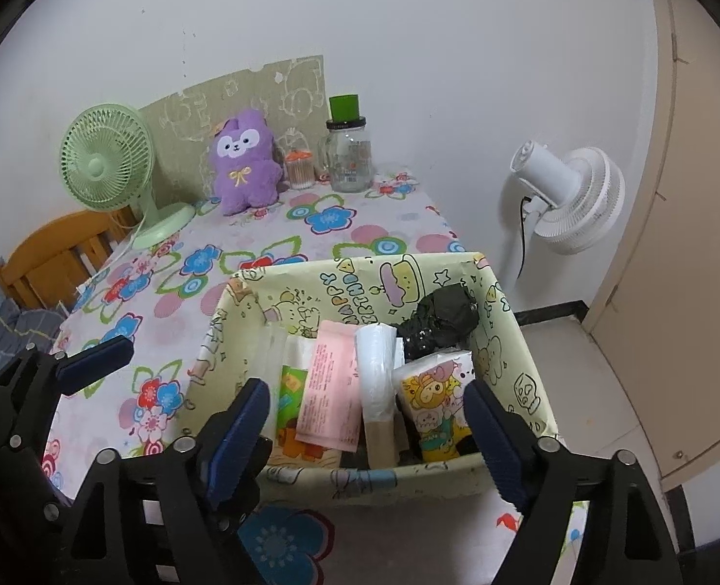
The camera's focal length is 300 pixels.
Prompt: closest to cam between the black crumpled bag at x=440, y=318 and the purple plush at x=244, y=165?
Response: the black crumpled bag

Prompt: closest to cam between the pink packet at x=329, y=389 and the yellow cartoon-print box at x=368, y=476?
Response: the yellow cartoon-print box

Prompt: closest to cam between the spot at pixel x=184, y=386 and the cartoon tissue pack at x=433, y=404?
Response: the cartoon tissue pack at x=433, y=404

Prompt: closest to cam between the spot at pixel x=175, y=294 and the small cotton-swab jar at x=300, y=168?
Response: the spot at pixel x=175, y=294

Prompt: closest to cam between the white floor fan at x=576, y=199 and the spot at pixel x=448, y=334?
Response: the spot at pixel x=448, y=334

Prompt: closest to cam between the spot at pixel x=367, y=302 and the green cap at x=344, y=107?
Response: the spot at pixel x=367, y=302

